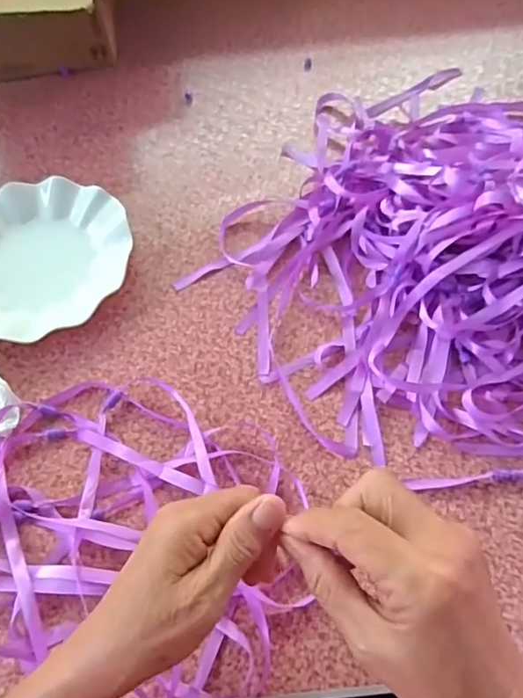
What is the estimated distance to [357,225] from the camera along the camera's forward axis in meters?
0.503

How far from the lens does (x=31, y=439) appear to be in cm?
43.8

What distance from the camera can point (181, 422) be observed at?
0.445 meters

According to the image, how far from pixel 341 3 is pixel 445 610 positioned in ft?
2.381

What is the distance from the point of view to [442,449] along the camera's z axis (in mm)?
432

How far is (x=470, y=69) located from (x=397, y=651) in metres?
0.635

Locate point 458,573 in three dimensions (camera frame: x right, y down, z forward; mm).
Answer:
(84, 97, 239)

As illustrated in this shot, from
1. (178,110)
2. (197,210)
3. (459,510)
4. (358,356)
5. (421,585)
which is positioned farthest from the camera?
(178,110)

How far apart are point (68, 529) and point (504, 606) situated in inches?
12.23

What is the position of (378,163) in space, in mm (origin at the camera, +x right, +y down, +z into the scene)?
(109, -174, 527)

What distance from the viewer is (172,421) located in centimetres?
44.5

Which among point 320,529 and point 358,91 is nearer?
point 320,529

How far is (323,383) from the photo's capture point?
459mm

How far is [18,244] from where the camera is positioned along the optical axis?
20.70 inches

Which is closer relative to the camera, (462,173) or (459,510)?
(459,510)

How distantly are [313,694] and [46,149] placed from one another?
22.75 inches

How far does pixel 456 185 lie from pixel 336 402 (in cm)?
20.9

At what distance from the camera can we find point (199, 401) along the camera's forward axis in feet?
1.490

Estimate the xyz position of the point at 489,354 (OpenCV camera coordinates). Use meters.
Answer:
(0.186, 0.005, 0.461)

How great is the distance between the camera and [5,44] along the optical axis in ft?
1.997

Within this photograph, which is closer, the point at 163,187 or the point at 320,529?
the point at 320,529

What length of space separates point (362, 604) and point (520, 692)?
0.075 m

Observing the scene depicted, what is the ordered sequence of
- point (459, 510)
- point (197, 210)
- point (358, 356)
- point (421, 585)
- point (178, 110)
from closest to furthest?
point (421, 585), point (459, 510), point (358, 356), point (197, 210), point (178, 110)
